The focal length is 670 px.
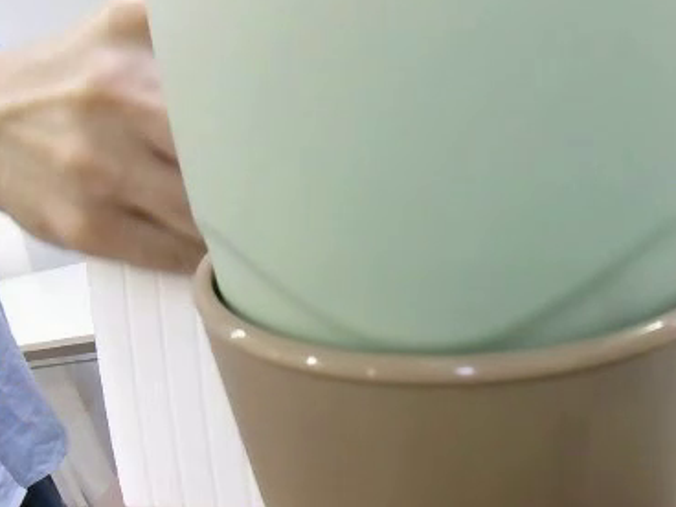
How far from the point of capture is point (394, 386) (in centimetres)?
6.6

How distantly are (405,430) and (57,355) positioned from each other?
4.079 feet

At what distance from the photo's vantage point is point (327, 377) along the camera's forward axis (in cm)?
6.9

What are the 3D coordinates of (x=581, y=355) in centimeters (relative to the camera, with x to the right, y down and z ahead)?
(2.4, 1.0, 6.2)

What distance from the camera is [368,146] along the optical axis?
0.203 feet

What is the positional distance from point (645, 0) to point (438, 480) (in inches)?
2.14

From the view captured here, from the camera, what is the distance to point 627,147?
0.06m

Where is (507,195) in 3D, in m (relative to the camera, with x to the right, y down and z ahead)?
(0.016, -0.006, 0.061)

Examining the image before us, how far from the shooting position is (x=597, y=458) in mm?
68

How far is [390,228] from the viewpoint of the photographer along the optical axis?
64 millimetres

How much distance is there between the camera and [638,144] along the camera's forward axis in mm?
61

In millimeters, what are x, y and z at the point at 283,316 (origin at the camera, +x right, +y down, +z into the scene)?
(-6, 7, 75)

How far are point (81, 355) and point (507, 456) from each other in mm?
1262

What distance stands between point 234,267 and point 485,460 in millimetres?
36

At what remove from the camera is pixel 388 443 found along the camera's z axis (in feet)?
0.23

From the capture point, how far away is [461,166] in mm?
61

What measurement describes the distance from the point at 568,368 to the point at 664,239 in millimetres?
18
